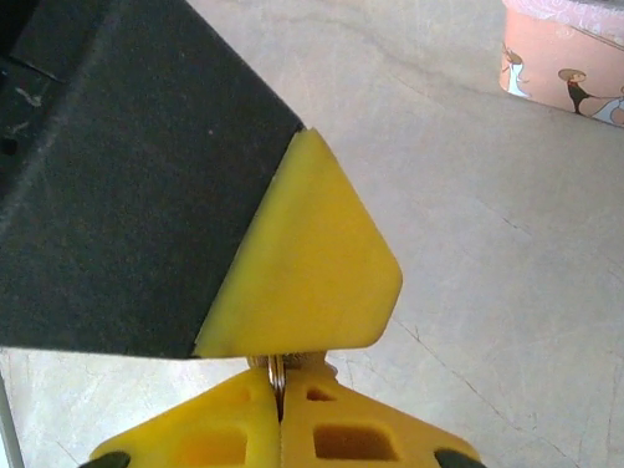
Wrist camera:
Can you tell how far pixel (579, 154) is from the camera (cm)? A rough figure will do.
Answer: ~27 centimetres.
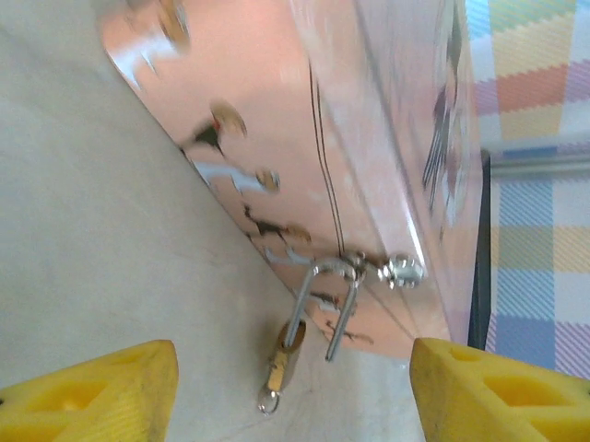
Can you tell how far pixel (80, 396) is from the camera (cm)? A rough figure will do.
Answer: ~7 centimetres.
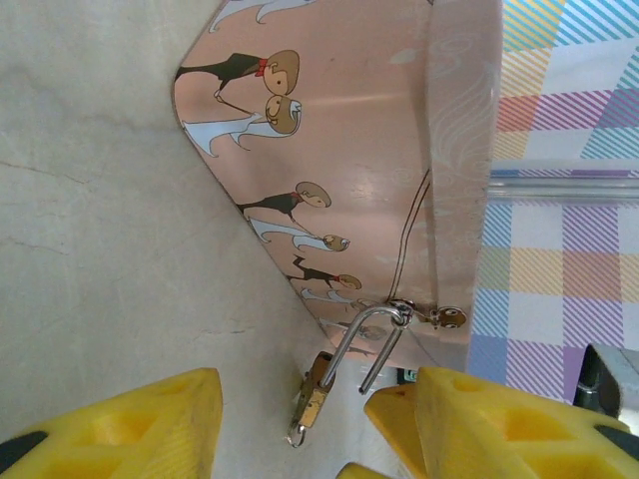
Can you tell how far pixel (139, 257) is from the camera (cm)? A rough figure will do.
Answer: ~10 centimetres.
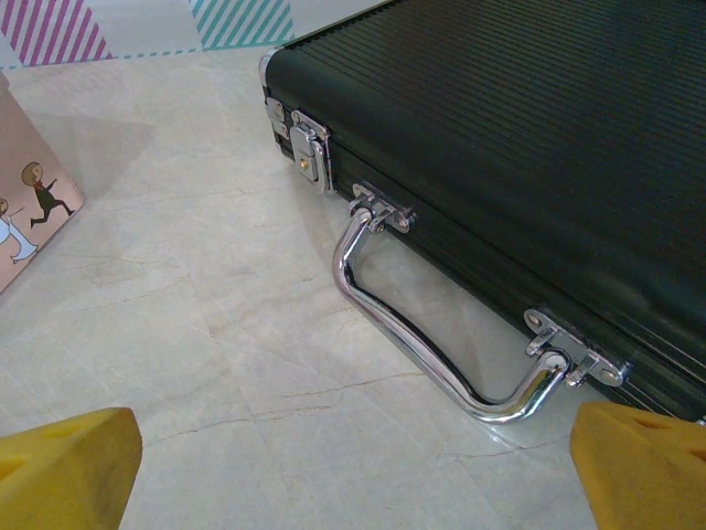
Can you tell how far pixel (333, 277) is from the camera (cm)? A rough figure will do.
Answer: ~20 centimetres.
